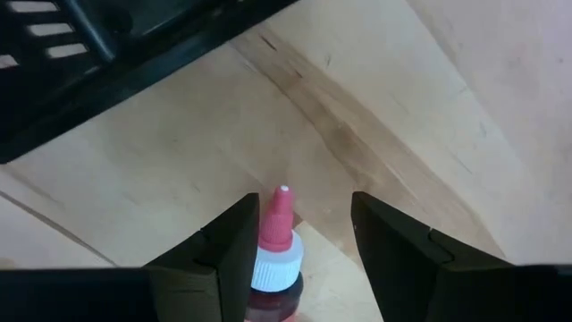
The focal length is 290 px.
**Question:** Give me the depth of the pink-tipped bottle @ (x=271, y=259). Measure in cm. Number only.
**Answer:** 12.0

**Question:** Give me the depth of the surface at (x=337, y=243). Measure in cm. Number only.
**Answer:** 14.6

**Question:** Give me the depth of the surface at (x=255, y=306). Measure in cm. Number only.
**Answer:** 11.9

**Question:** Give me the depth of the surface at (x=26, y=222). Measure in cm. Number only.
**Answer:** 13.7

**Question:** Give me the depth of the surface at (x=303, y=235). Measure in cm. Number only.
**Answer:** 14.4

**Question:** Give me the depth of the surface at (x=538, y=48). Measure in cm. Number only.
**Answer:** 11.0

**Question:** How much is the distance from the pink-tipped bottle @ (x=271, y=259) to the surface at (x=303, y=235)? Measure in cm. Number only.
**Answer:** 2.8

